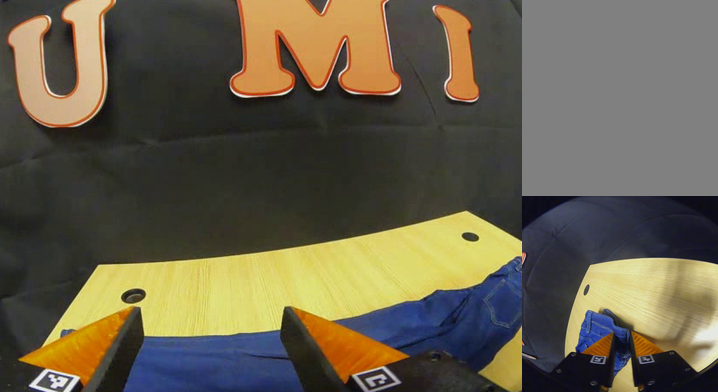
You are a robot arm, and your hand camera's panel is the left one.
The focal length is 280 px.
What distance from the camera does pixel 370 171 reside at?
0.60 m

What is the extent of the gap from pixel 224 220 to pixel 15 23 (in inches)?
29.93

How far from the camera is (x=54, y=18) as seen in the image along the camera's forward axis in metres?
0.34

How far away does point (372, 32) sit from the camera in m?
0.44

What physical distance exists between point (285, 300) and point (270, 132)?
1.200 feet

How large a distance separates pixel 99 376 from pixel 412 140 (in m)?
0.70

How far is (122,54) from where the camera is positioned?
1.332 feet

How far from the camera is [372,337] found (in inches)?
13.22

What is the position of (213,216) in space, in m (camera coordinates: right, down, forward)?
(-0.105, 0.053, 0.613)

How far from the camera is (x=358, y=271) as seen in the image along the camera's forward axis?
52.2cm

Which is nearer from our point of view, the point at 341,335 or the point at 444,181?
the point at 341,335

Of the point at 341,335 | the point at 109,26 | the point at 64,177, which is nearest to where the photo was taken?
the point at 341,335

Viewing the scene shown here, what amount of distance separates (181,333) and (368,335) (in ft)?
1.04

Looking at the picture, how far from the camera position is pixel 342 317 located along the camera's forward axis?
411 mm

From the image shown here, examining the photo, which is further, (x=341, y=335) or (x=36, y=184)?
(x=36, y=184)

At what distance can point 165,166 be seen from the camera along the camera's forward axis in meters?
0.54

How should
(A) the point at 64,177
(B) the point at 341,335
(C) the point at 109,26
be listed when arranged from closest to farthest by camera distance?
(B) the point at 341,335
(C) the point at 109,26
(A) the point at 64,177

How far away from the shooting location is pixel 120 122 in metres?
0.48

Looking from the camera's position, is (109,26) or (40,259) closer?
(109,26)

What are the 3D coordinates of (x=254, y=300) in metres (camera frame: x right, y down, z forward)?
(-0.006, 0.231, 0.506)

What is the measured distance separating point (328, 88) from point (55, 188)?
654mm

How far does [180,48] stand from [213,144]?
22.3cm

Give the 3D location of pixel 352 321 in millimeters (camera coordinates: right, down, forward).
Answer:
(156, 225, 389)
